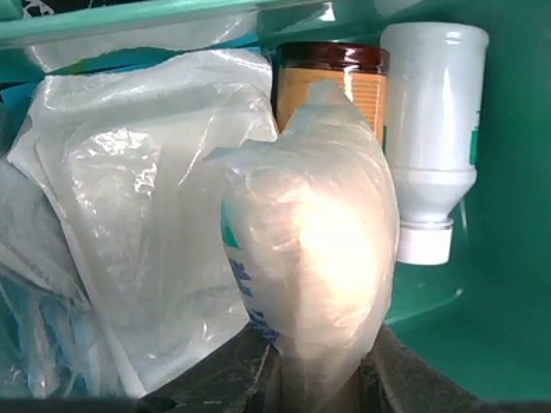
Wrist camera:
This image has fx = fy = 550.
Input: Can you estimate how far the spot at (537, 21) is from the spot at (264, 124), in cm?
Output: 10.5
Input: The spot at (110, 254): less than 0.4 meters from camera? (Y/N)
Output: Y.
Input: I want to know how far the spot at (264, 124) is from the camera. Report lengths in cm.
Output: 19.9
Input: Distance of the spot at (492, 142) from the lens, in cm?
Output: 24.0
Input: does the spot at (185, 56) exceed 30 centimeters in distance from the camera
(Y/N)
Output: N.
